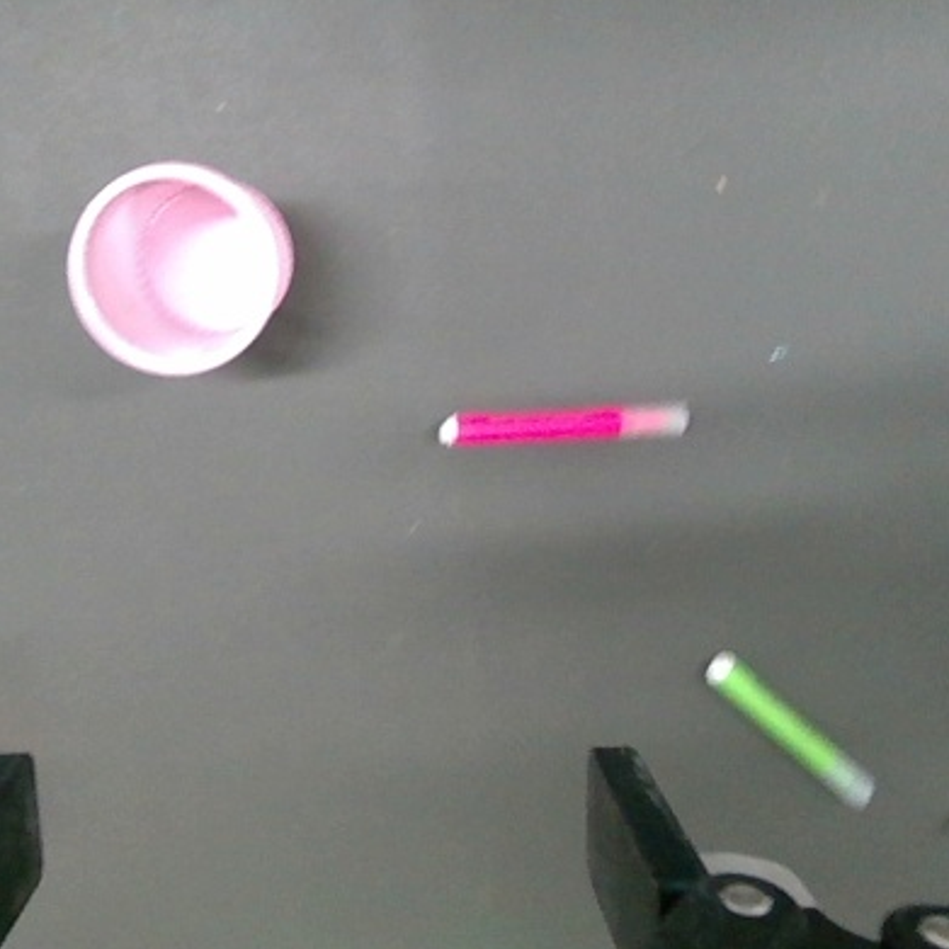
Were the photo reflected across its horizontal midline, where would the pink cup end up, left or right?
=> left
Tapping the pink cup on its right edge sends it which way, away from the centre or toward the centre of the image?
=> away from the centre
